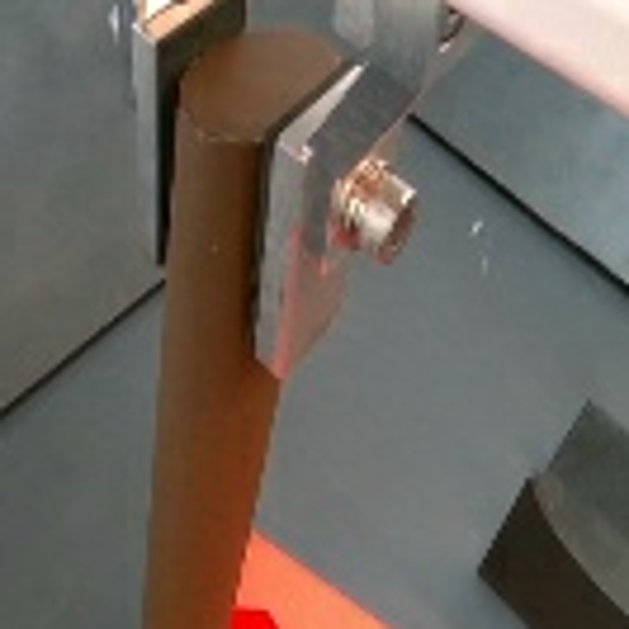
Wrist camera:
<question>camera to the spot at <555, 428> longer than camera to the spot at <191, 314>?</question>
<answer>Yes.</answer>
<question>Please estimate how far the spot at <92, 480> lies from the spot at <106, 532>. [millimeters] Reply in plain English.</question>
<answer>Roughly 29 mm in a straight line.</answer>
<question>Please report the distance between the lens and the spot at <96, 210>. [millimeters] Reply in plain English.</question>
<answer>It's about 480 mm away.</answer>
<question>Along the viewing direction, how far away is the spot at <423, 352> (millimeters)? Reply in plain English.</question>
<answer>About 531 mm from the camera.</answer>
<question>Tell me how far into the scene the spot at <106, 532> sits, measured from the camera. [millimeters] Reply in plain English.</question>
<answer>411 mm from the camera.</answer>
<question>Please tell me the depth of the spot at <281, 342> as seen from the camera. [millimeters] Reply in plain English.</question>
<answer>I'd estimate 137 mm.</answer>
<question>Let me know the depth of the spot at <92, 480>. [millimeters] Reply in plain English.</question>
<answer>I'd estimate 428 mm.</answer>
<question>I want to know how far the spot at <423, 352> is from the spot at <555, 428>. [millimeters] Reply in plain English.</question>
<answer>Looks like 92 mm.</answer>
